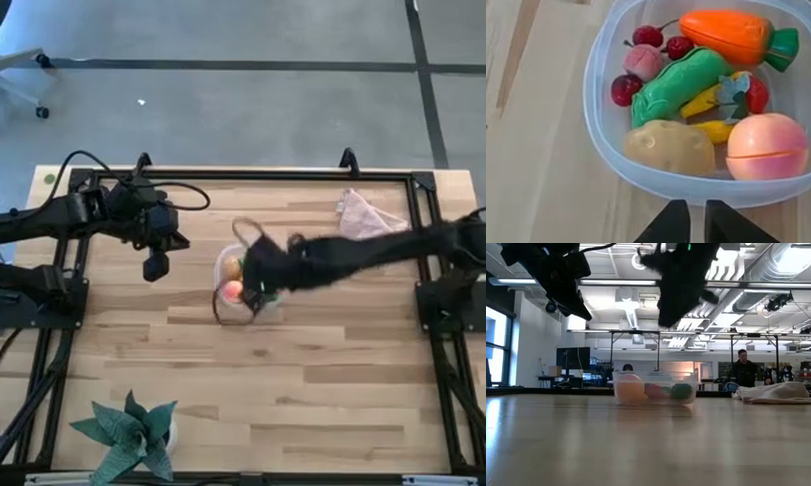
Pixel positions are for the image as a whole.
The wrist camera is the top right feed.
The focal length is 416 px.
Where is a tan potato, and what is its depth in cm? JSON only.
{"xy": [669, 146], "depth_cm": 27.1}
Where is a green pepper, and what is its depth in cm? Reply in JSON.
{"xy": [682, 83], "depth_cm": 29.3}
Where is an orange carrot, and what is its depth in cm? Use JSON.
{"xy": [729, 36], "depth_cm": 30.5}
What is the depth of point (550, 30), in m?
0.35
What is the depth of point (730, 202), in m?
0.29
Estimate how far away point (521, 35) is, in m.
0.35
